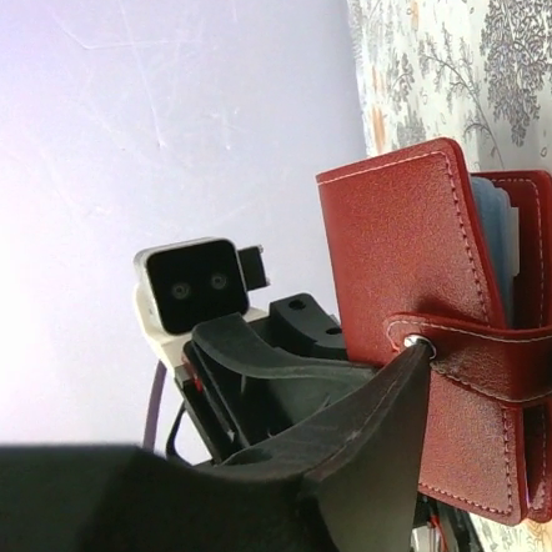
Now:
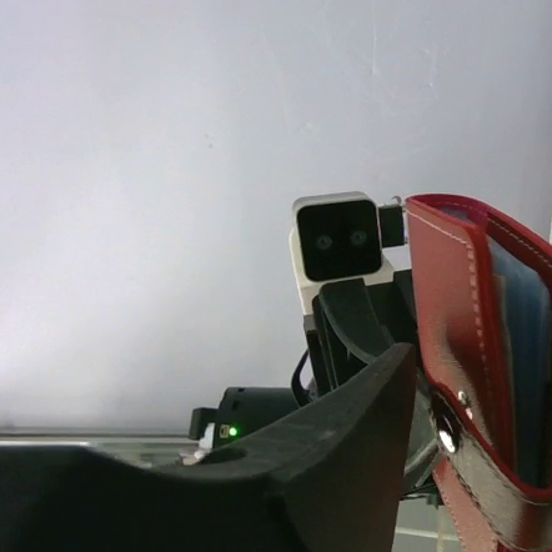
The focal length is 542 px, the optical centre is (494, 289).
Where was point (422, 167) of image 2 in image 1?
[238, 231]
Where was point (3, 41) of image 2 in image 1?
out of view
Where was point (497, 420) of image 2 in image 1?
moved
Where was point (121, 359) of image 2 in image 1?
out of view
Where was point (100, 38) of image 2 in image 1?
out of view
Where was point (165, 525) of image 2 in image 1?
on the gripper
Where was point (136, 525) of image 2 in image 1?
on the gripper
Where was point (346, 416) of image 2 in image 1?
on the gripper
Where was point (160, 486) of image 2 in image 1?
on the gripper
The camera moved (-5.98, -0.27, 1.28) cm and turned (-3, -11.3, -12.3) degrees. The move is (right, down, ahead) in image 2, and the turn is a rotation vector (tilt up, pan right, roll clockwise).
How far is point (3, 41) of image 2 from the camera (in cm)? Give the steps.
Same point in image 1: out of view, so can't triangulate
Depth ≈ 57.3 cm
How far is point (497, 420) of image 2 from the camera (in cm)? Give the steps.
Same point in image 1: it moved, so can't triangulate
Depth ≈ 12.1 cm
